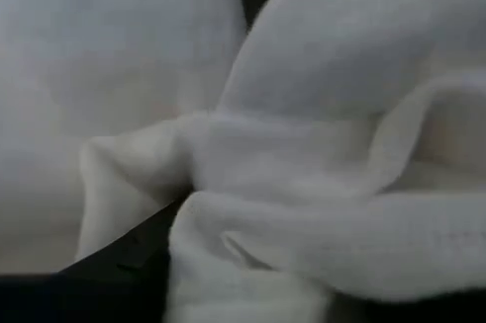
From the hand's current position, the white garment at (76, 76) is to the left.
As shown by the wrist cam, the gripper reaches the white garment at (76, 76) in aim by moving up.
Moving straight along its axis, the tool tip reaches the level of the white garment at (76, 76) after 4.8 cm.
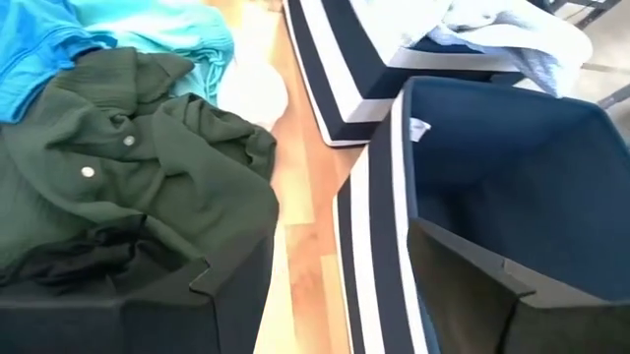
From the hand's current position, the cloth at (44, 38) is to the left.
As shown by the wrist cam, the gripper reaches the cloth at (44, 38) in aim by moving up.
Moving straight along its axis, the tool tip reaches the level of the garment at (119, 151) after 25.0 cm.
